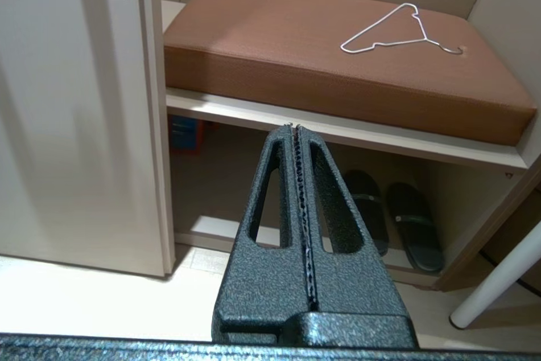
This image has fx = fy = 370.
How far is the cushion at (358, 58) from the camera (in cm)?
68.3
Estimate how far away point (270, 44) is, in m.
0.672
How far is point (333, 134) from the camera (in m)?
0.647
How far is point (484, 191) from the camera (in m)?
0.745
